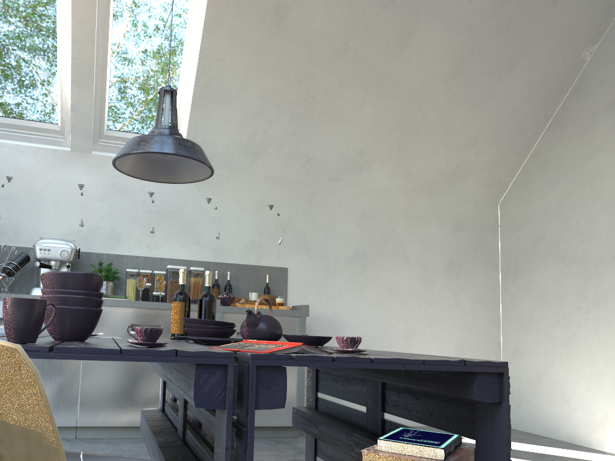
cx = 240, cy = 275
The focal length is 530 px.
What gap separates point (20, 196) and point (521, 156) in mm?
4824

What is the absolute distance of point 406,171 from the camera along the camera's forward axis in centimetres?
525

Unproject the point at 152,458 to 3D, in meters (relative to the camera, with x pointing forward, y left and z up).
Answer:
(1.99, 0.35, -0.69)

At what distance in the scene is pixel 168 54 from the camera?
4.34 metres

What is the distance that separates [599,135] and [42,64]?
4.76m

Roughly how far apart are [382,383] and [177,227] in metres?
3.00

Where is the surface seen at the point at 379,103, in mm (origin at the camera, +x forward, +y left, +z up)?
(4716, -1249, 1543)

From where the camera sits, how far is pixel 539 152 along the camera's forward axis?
5211 mm

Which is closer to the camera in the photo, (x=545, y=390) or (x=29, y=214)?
(x=29, y=214)

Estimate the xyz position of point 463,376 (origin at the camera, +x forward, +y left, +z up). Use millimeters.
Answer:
(1539, -643, -297)

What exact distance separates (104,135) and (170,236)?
1071 mm

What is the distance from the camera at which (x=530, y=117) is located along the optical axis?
5.04 metres

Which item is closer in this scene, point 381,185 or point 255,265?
point 255,265

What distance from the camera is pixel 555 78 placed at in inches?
189

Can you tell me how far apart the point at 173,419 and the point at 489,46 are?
13.8ft

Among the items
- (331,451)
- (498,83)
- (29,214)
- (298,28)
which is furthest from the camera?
(498,83)

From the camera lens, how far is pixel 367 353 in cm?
175

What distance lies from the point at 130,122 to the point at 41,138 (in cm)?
78

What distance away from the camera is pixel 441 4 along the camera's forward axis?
166 inches

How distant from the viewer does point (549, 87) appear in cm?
485

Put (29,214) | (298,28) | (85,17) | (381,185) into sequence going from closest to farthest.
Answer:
1. (85,17)
2. (298,28)
3. (29,214)
4. (381,185)

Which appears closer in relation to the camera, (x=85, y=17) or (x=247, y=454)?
(x=247, y=454)

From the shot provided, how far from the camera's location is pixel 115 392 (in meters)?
3.98
